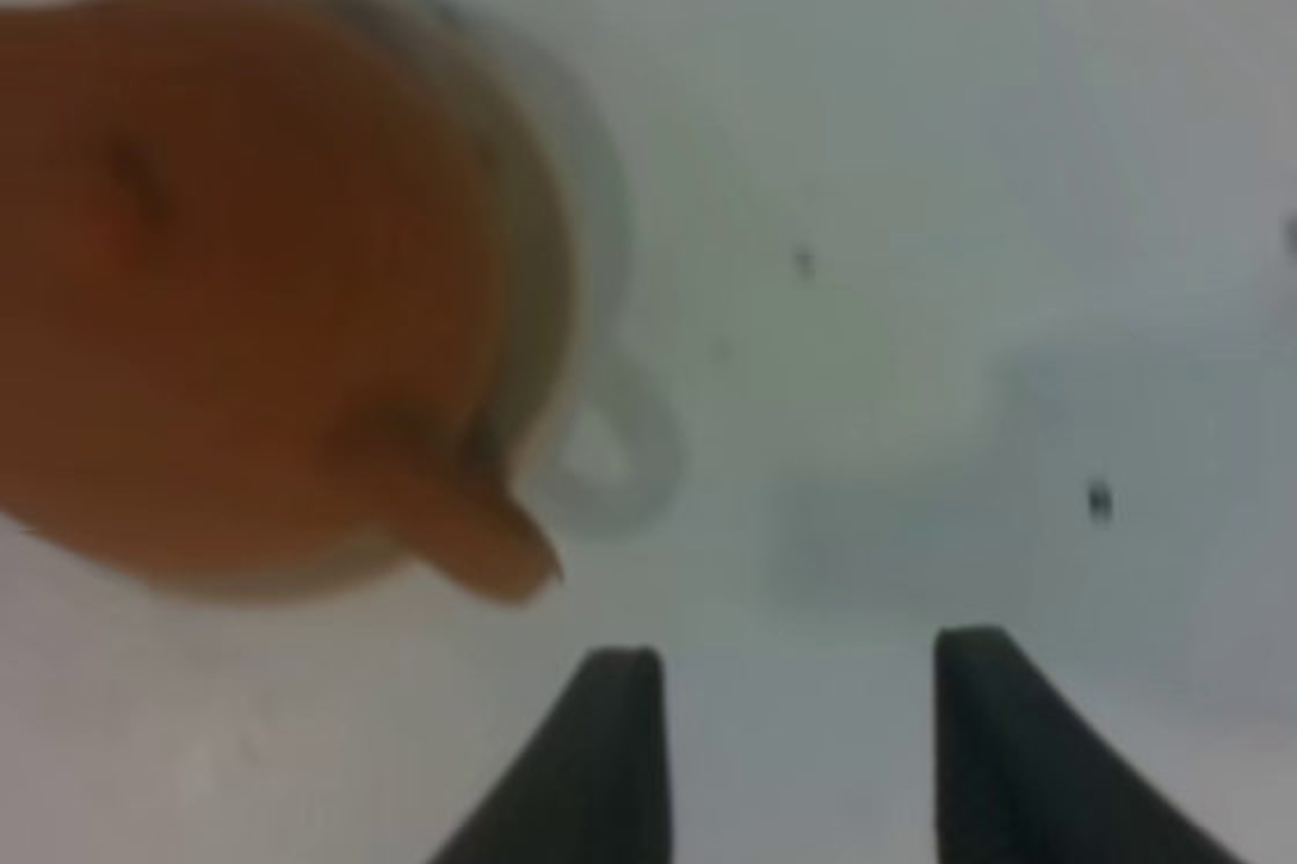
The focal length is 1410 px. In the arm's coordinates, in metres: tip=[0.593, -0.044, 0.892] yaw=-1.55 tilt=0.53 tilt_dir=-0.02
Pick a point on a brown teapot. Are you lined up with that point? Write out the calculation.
Brown teapot: pixel (248, 242)
Spot straight below the gripper: (714, 611)
Offset right in the picture: about -0.068 m
Offset up in the picture: about 0.053 m
Picture right, in the arm's axes = (cos(yaw), sin(yaw)) = (cos(-1.55), sin(-1.55)) = (0.021, -1.000)
Picture up, in the arm's axes = (-sin(yaw), cos(yaw)) = (1.000, 0.021)
Move = offset right * picture right + offset up * picture up = -0.068 * (0.021, -1.000) + 0.053 * (1.000, 0.021) = (0.052, 0.069) m
Goal = tip + move = (0.593, -0.044) + (0.052, 0.069) = (0.645, 0.025) m
Length of the move = sqrt(0.052^2 + 0.069^2) = 0.086 m
Lined up (within 0.02 m)? 0.086 >= 0.02, so no
